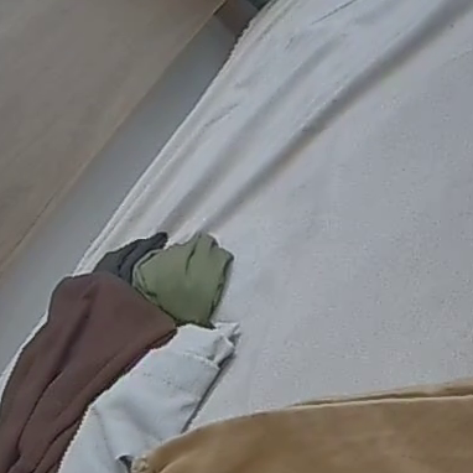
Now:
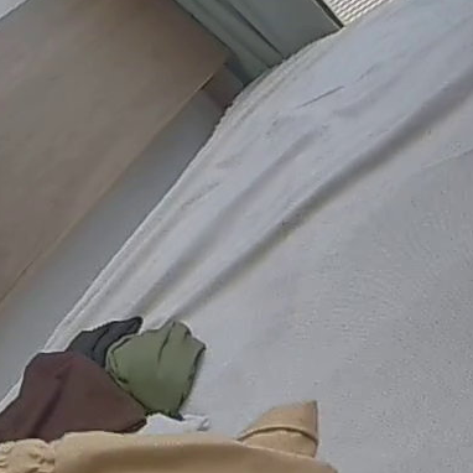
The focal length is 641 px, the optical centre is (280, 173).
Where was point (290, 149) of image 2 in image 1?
[308, 61]
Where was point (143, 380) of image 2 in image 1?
[171, 292]
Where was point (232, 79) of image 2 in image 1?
[245, 4]
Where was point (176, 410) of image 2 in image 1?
[206, 319]
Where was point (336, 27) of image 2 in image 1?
out of view
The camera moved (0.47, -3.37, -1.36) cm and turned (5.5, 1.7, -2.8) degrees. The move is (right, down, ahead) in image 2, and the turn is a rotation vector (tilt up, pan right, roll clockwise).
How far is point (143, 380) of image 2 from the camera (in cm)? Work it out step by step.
In image 1: (171, 292)
Lens distortion: too large to triangulate
Depth by eye: about 55.6 cm
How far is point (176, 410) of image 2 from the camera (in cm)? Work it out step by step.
In image 1: (206, 319)
Lens distortion: too large to triangulate
Depth by eye: about 54.1 cm
